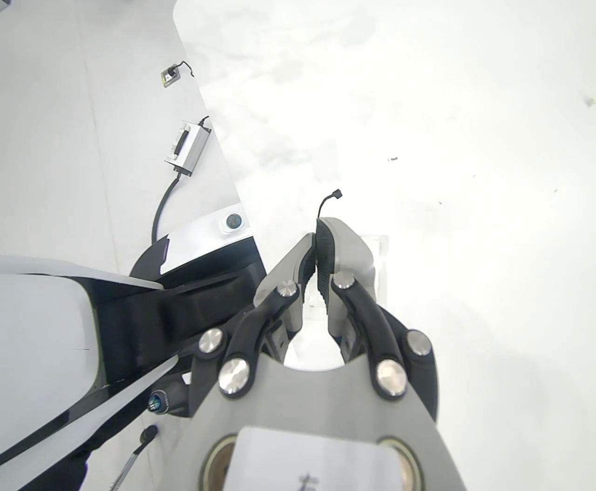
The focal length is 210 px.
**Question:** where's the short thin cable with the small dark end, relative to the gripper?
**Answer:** at the tips of its jaws

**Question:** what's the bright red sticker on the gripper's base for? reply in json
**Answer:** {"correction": "the sticker on the gripper's base is white, not red", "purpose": "not clear from the photo"}

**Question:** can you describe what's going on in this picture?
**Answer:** a grey and black robot gripper reaches over a bright white surface, with a short dark cable at the tips of its jaws. on the left there's white and black equipment, with a silvery box and a smaller gadget lying on the pale floor. the rest of the white surface is mostly bare, apart from a few tiny specks.

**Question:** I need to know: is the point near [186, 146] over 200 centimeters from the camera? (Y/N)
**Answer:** N

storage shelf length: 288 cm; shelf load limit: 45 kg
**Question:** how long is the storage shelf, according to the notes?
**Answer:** the storage shelf is 288 cm long.

